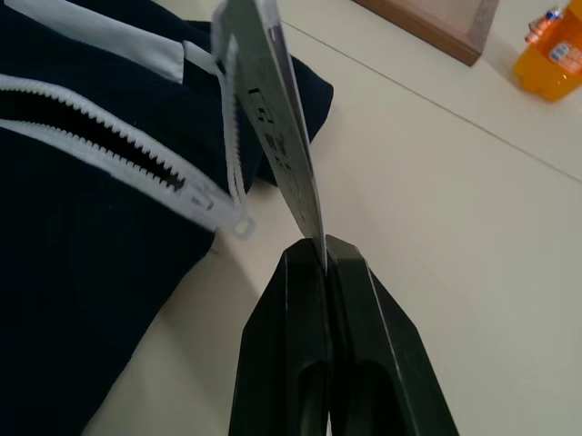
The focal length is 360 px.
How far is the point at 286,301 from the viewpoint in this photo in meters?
0.066

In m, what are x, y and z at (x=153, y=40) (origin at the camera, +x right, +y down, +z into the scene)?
(-0.061, -0.082, 0.165)

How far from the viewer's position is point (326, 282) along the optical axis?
0.239ft

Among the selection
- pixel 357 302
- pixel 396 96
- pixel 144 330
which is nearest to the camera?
pixel 357 302

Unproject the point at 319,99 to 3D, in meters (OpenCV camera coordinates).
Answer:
(0.019, -0.065, 0.199)

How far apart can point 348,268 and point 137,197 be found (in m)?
0.095

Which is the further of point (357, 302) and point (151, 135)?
point (151, 135)

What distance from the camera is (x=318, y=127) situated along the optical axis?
0.196 m

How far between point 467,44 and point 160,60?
0.269 m

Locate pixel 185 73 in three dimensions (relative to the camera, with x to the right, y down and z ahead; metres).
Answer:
(-0.047, -0.067, 0.167)

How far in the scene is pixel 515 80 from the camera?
33.9cm

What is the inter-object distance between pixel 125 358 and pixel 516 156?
296mm

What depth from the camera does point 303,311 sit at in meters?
0.064

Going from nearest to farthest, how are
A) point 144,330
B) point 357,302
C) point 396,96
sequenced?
point 357,302, point 144,330, point 396,96

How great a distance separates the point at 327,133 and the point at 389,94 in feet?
0.251

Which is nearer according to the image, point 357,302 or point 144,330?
point 357,302

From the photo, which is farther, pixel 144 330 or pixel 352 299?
pixel 144 330

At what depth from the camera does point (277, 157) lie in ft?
0.285

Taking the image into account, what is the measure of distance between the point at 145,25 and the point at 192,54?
0.029 meters

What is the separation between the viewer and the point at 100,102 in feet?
0.472

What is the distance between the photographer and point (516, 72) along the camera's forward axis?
0.328 meters

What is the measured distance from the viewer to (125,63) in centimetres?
16.3
